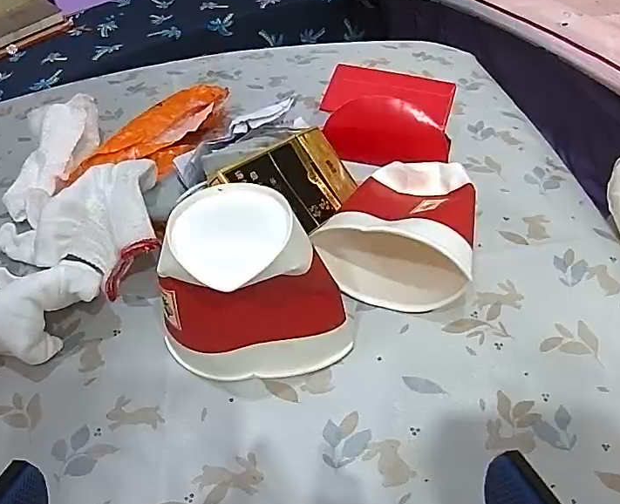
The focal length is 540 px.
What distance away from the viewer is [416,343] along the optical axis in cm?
26.0

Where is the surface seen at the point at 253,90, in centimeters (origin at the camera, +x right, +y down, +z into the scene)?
(-4.9, -14.6, 46.6)

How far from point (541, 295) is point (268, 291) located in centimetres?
15.6

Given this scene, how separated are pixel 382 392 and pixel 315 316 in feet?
0.157

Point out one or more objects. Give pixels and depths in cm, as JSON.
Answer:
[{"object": "table", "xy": [226, 434], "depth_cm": 22.7}, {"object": "red box", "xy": [391, 116], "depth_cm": 35.1}, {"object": "orange wrapper", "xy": [165, 129], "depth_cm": 35.4}]

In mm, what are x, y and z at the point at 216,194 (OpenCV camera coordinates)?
(-38, -24, 217)

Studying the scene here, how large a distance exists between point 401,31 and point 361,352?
0.788m

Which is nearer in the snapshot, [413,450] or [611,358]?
[413,450]

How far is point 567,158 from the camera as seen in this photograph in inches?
28.80

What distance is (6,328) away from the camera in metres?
0.235

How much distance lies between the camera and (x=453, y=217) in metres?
0.259

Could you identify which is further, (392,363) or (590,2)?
(590,2)

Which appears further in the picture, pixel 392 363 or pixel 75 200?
pixel 75 200

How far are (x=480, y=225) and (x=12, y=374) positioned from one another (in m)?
0.286

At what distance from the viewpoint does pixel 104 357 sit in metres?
0.262

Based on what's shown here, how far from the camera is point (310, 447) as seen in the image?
22.2cm

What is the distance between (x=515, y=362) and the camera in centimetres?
24.7

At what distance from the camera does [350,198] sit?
0.295 meters
